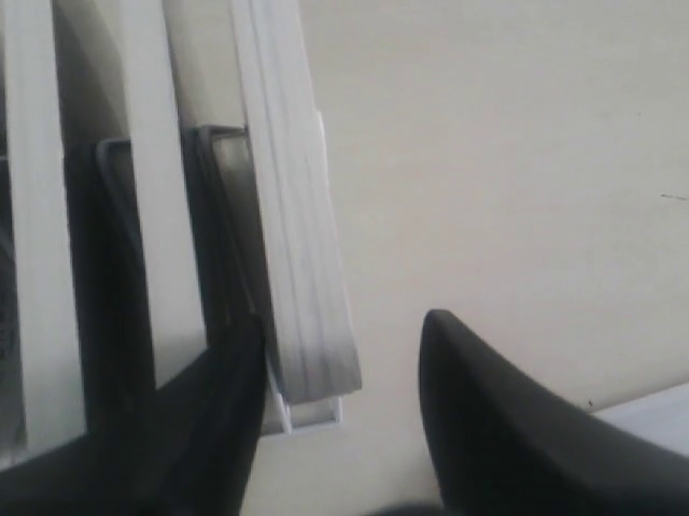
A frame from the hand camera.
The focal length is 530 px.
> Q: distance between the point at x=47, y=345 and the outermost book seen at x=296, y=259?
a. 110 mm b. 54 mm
b
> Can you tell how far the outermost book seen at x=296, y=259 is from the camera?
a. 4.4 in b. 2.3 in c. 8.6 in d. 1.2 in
a
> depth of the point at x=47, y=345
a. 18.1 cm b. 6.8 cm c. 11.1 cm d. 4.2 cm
c
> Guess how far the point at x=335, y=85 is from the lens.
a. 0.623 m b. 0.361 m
b
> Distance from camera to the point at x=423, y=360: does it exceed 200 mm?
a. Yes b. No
b
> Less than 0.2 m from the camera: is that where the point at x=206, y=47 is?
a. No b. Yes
a
